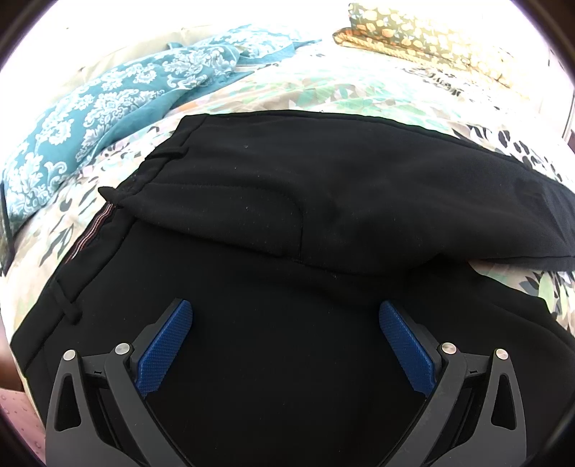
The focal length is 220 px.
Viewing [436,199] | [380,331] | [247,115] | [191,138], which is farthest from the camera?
[247,115]

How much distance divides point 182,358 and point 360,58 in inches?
34.60

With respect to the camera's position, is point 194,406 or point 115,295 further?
point 115,295

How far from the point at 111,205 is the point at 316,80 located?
0.39 m

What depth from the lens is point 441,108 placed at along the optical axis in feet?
0.87

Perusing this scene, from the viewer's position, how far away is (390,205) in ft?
0.36

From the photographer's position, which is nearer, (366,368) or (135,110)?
(366,368)

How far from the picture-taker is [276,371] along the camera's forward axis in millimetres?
85

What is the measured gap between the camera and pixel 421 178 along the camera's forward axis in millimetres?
135

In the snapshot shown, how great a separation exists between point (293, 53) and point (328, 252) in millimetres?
835

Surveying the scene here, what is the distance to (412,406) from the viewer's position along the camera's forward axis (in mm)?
69

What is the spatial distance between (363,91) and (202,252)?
353mm

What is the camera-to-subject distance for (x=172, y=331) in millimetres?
81

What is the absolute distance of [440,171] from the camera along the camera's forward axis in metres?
0.14

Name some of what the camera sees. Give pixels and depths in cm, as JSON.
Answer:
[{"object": "black pants", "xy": [288, 223], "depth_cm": 11.0}]

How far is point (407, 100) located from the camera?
27.9 centimetres

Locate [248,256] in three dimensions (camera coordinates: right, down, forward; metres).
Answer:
(-0.018, 0.010, 0.112)

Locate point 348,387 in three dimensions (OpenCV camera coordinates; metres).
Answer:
(0.029, 0.067, 0.079)
